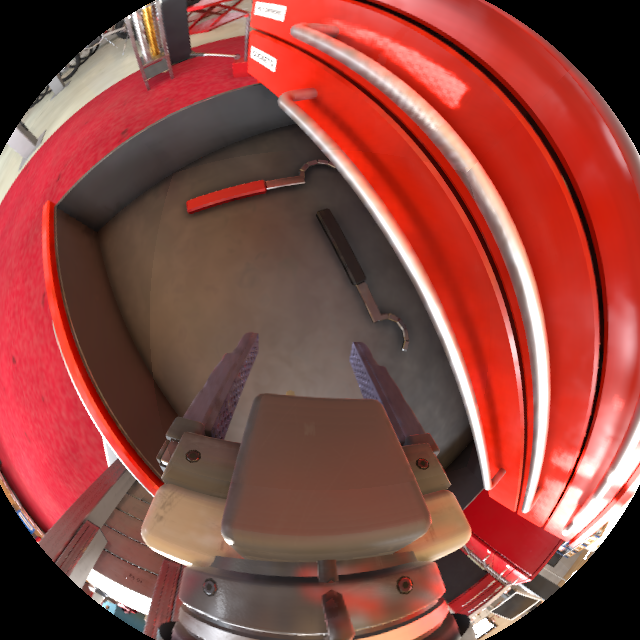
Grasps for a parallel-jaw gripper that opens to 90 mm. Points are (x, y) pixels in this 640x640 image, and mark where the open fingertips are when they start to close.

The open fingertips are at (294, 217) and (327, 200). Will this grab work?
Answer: No

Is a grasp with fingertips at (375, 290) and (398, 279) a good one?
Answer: No

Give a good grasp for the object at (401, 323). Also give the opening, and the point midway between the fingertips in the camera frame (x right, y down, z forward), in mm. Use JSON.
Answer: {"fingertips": [[348, 293], [370, 277]], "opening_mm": 42, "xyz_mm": [57, -49, 302]}

